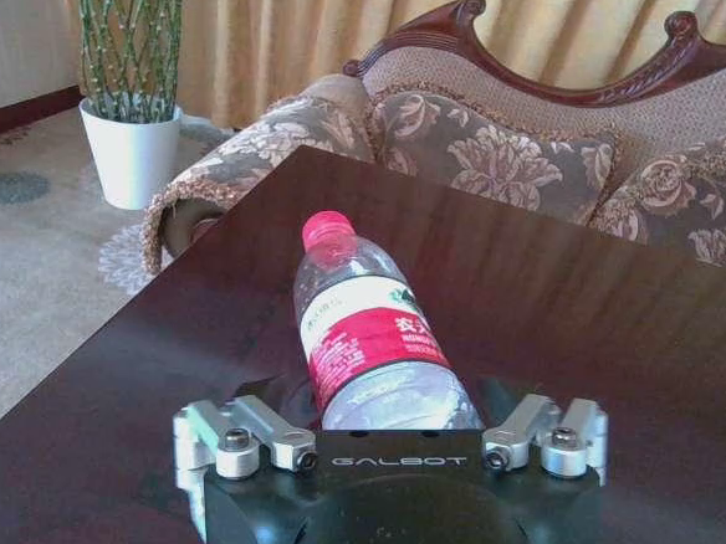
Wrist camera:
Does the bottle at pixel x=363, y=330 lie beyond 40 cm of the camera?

No

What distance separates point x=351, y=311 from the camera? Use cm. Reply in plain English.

Estimated at 22 cm.

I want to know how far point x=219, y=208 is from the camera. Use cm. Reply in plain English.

Looks like 84 cm.

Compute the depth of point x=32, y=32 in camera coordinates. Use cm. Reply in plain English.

About 210 cm.

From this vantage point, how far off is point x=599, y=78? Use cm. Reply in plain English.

Its depth is about 187 cm.

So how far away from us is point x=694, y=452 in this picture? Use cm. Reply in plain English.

Point x=694, y=452 sits about 27 cm away.

